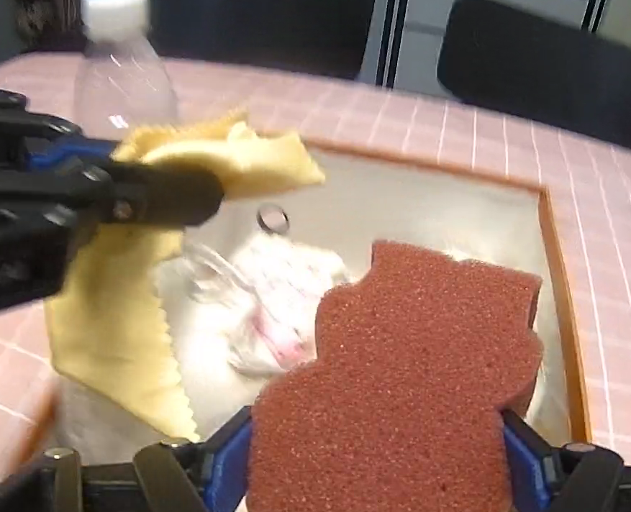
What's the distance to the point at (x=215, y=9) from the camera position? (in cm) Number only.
75.6
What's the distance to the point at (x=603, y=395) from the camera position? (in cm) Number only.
34.3
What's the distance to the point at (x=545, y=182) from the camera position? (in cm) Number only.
56.0
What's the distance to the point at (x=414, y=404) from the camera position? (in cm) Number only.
13.0
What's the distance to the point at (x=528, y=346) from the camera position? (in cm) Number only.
14.3
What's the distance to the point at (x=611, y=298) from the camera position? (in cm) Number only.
42.3
